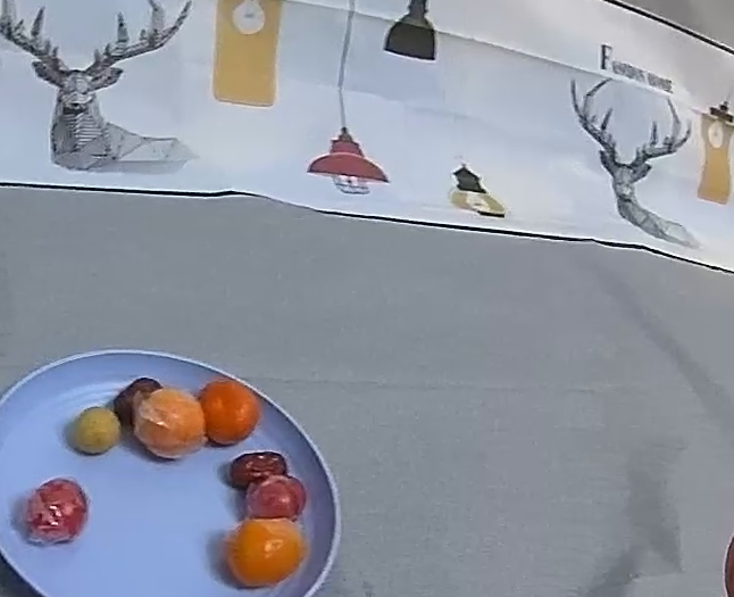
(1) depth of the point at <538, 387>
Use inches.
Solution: 25.7 in
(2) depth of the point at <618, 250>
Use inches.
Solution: 34.9 in
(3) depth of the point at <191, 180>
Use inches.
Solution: 27.9 in
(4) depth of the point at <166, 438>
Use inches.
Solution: 17.7 in
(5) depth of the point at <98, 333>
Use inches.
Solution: 20.8 in
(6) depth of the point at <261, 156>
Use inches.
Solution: 30.1 in
